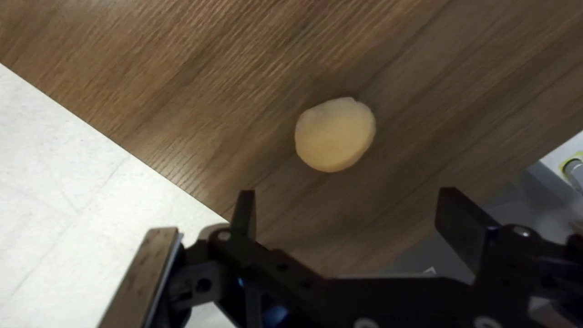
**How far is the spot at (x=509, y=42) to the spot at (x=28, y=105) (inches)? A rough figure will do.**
42 in.

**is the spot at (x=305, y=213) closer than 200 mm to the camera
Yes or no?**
No.

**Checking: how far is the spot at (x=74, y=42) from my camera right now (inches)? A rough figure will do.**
8 in.

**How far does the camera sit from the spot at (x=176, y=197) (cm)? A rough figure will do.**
107 cm.

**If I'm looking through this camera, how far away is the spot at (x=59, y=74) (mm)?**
201 mm.

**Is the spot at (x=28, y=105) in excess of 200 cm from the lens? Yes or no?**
No.

